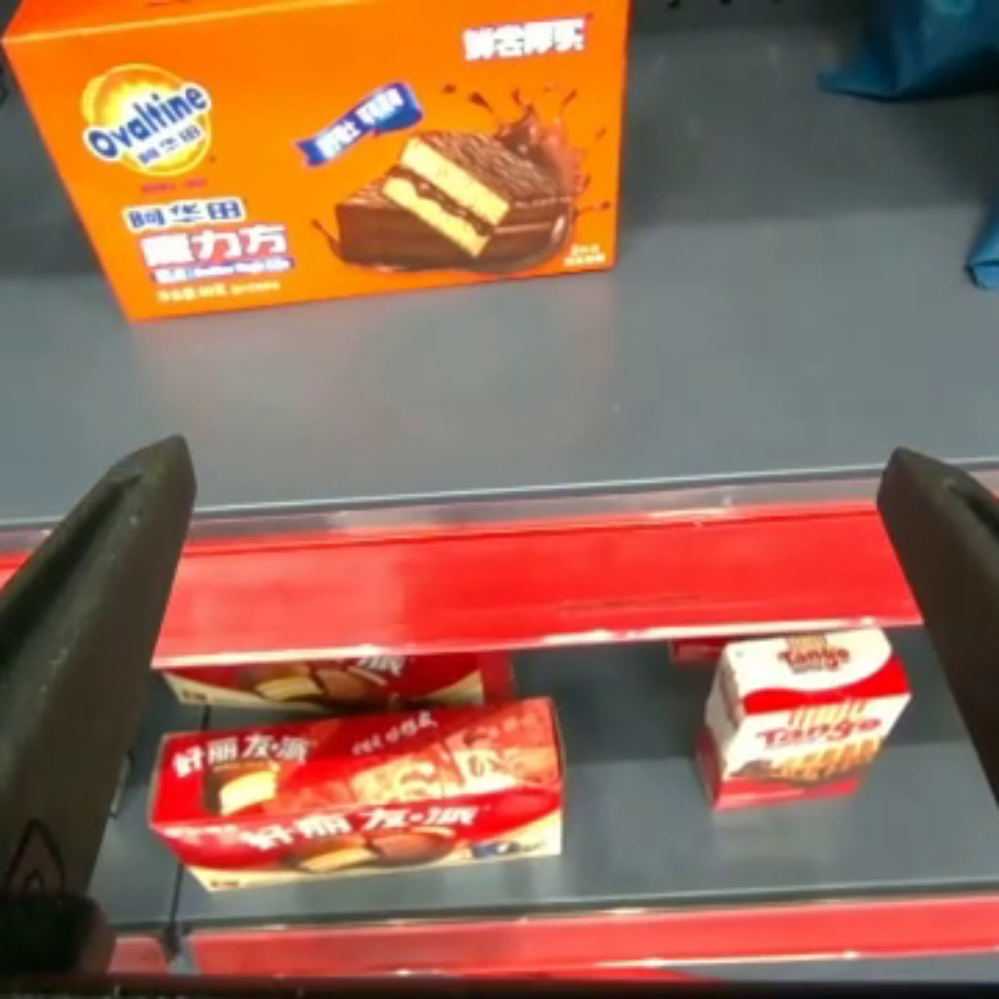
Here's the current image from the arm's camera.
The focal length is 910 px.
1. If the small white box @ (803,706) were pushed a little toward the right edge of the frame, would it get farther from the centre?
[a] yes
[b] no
[a] yes
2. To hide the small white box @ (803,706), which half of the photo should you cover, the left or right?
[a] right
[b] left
[a] right
